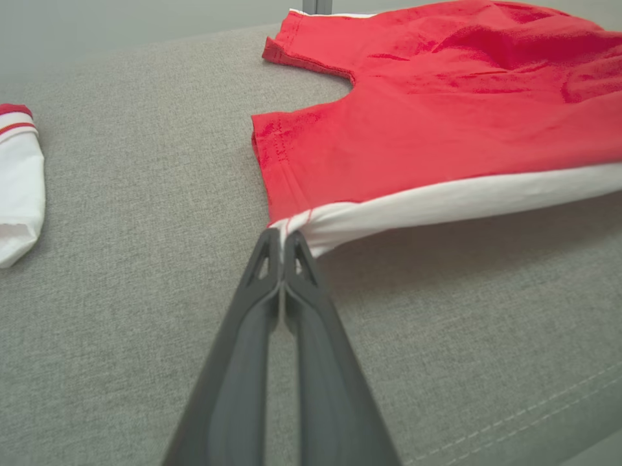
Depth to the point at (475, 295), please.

174 millimetres

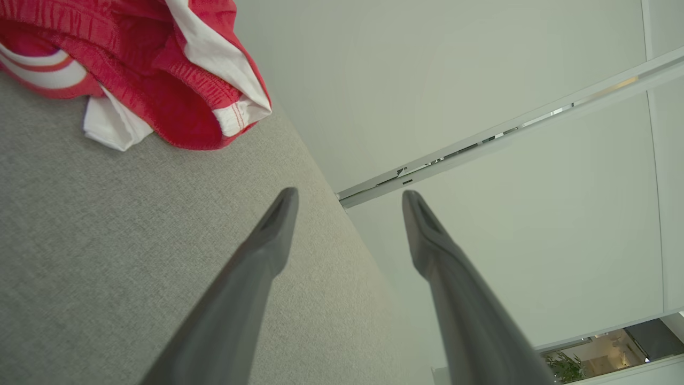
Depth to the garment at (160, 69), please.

185 millimetres

